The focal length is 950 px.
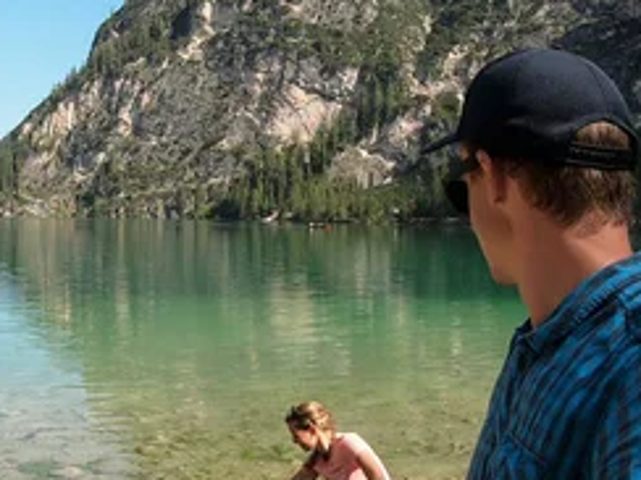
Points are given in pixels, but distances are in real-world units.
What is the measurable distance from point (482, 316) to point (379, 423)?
21906 millimetres

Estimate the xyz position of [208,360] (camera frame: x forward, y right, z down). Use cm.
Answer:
(2780, -329, 356)

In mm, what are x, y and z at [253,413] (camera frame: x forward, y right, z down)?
(20331, -1447, 3735)

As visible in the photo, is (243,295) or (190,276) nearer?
(243,295)

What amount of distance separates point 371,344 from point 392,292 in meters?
21.4

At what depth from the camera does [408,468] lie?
52.0 feet

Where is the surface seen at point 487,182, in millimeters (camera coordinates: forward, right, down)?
(2248, 390, -135)

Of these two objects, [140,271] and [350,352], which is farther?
[140,271]

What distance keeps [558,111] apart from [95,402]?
20.3m

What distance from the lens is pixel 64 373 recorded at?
25.2 meters

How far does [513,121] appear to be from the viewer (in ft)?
6.91

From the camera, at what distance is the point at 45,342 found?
31.2 m

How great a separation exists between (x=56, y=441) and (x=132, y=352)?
459 inches

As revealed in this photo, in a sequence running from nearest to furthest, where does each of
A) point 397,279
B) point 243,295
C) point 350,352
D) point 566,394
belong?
point 566,394
point 350,352
point 243,295
point 397,279

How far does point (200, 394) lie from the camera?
879 inches

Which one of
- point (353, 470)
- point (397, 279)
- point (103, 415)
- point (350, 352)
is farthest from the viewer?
point (397, 279)

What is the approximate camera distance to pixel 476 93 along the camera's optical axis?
2201 millimetres

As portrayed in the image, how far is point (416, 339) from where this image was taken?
3304 centimetres

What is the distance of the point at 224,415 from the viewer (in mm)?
20000

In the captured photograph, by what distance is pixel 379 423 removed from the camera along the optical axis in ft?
64.0

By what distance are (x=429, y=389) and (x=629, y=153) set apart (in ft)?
71.6

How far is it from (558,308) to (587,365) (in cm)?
23

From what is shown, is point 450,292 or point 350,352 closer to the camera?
point 350,352
